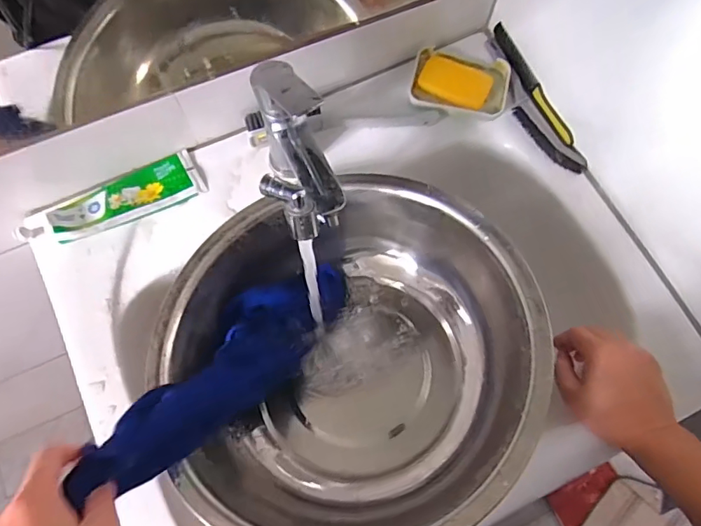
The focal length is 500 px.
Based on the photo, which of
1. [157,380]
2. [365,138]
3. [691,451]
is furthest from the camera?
[365,138]

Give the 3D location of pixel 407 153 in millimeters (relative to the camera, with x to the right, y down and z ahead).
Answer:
(70, -133, 616)

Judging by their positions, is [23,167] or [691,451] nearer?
[691,451]

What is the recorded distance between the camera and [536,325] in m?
0.461

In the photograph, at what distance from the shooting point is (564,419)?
1.630 ft

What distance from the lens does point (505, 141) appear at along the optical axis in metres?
0.598

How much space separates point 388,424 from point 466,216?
10.09 inches

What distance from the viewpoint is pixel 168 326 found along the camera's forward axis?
52.2 centimetres

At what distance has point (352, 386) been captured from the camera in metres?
0.586

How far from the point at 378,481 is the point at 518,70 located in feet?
1.644

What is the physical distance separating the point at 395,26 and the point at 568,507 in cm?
116.1

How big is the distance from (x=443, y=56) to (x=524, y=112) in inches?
4.75

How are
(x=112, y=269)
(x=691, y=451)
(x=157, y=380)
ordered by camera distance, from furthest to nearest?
(x=112, y=269), (x=157, y=380), (x=691, y=451)

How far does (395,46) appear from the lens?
0.591 m

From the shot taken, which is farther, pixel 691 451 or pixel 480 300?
pixel 480 300

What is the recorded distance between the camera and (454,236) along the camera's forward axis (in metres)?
0.540

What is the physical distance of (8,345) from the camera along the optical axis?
3.540 ft

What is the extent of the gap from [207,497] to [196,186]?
13.01 inches

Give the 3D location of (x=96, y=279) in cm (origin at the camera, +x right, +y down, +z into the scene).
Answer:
(-27.4, 1.8, 54.4)

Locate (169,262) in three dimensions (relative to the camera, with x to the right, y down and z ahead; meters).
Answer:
(-0.205, -0.001, 0.573)

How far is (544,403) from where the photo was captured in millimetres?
423

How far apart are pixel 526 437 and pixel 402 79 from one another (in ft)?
1.387

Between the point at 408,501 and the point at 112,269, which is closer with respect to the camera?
the point at 408,501
